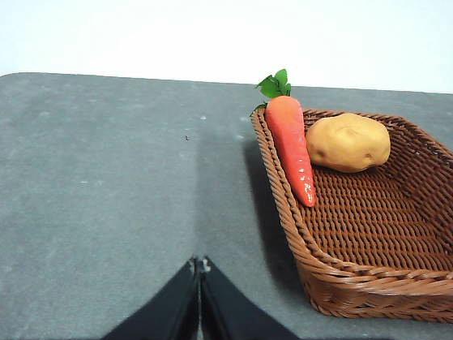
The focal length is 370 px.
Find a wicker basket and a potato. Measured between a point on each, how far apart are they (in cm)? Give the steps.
Wicker basket: at (373, 246), depth ≈ 31.5 cm
Potato: at (345, 143), depth ≈ 38.3 cm
Gap across the image ≈ 9.7 cm
Depth gap = 38.3 - 31.5 = 6.8 cm
Straight-line distance = √(gap across the image² + depth gap²) = √(9.7² + 6.8²) = 11.8 cm
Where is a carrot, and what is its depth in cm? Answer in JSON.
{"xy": [284, 114], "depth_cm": 39.7}
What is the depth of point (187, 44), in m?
0.704
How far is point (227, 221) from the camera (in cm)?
34.7
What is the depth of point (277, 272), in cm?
29.4
